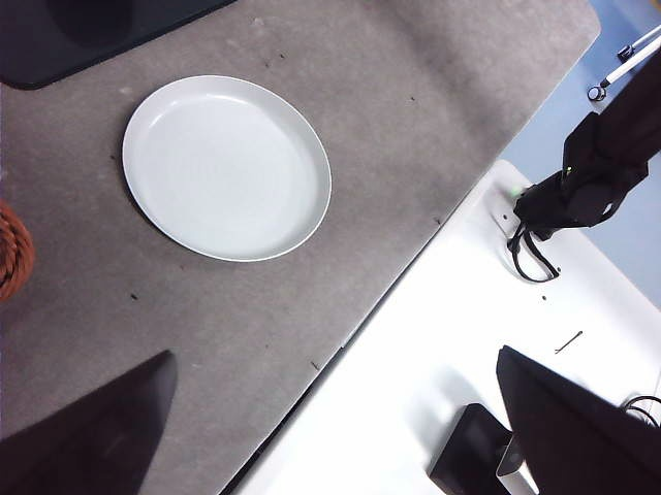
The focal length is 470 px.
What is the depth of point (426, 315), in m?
0.475
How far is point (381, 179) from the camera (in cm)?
51.3
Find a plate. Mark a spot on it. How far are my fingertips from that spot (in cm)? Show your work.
Where the fingertips would meet: at (342, 360), depth ≈ 12.3 cm
Plate: at (228, 169), depth ≈ 43.6 cm
Forward = object depth - fingertip depth = 43.6 - 12.3 = 31.3 cm
Right of the fingertips ≈ -10.3 cm
Down from the fingertips ≈ -10.3 cm
Straight-line distance = √(forward² + right² + down²) = √(31.3² + (-10.3)² + (-10.3)²) = 34.5 cm
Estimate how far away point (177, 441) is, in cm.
34.8
